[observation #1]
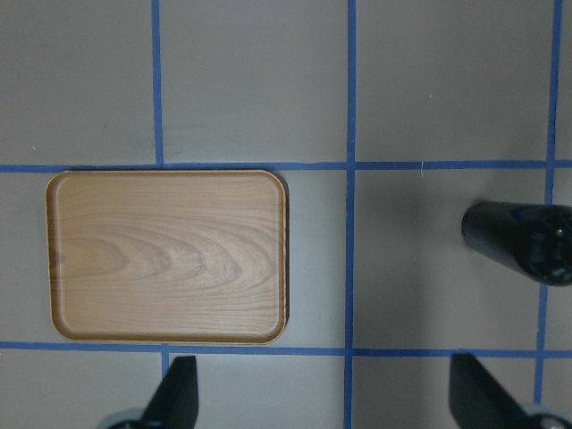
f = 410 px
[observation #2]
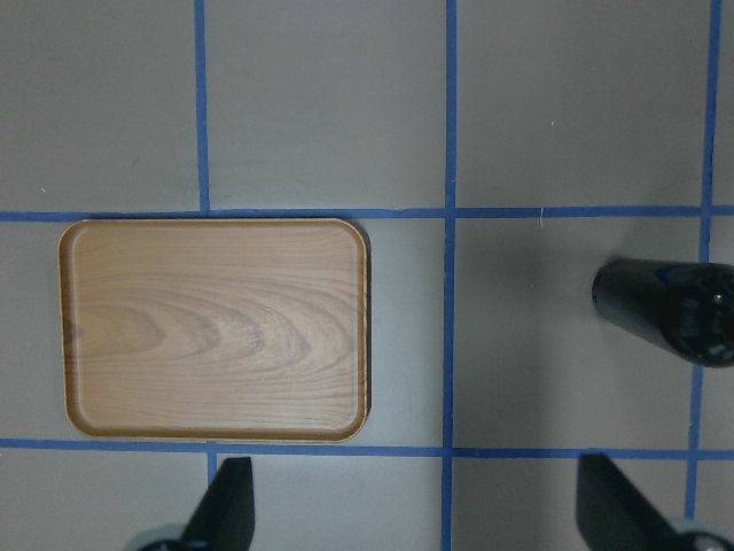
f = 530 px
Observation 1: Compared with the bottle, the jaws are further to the left in the image.
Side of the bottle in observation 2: right.
